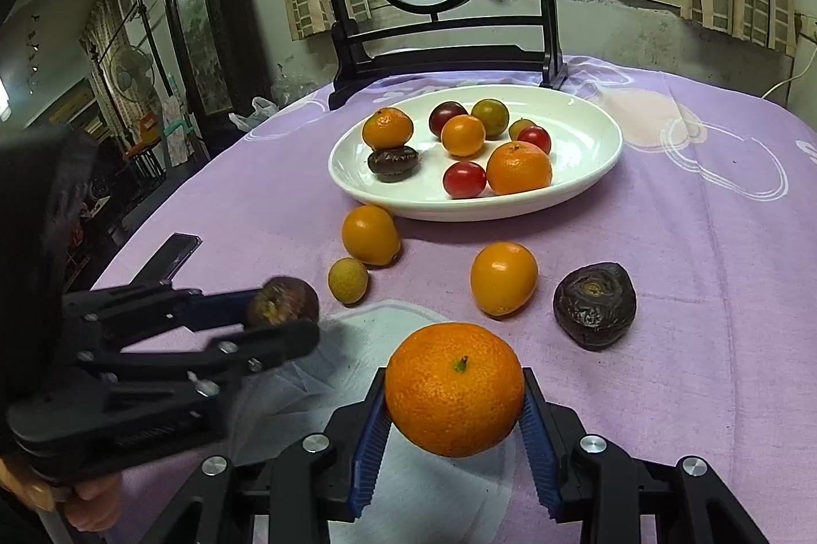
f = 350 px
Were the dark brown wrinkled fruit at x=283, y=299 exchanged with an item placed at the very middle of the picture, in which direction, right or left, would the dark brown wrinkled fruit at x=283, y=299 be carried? right
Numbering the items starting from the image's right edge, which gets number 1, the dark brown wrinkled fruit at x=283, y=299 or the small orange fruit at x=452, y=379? the small orange fruit
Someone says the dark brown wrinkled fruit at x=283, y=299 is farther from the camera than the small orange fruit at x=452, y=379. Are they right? yes
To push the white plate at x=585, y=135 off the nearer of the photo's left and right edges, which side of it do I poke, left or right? left
